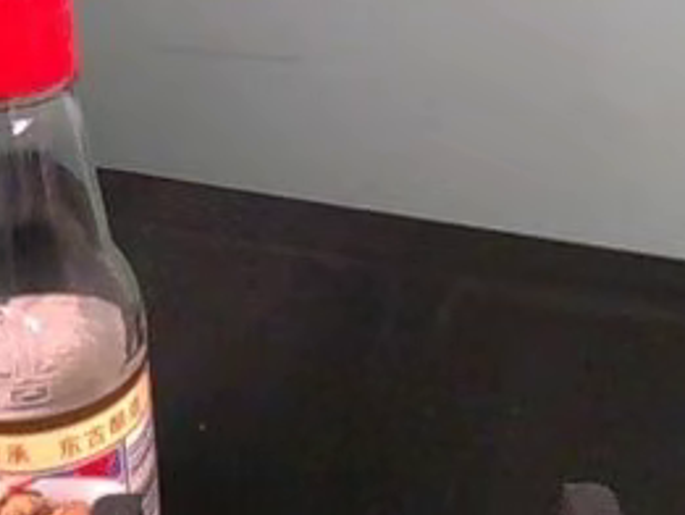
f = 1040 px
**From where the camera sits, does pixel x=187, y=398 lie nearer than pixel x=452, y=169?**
yes

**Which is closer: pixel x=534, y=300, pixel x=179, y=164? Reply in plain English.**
Pixel x=534, y=300 is closer to the camera.

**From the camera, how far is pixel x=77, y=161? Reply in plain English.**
The depth is 20.5 centimetres.

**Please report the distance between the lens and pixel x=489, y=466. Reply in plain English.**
Looks like 33.1 centimetres.

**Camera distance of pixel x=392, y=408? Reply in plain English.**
Around 35.1 centimetres.

